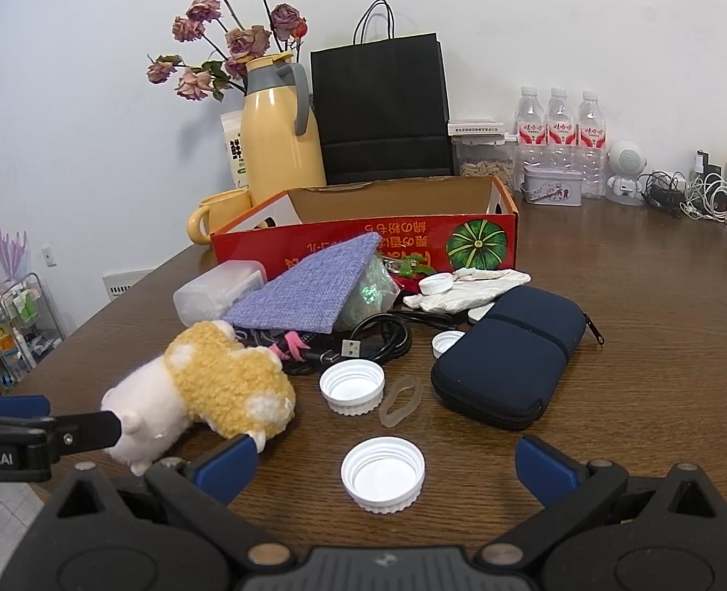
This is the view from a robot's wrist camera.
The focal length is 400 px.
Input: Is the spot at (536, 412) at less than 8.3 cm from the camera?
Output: no
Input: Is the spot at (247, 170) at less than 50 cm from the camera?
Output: no
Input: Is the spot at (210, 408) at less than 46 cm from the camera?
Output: yes
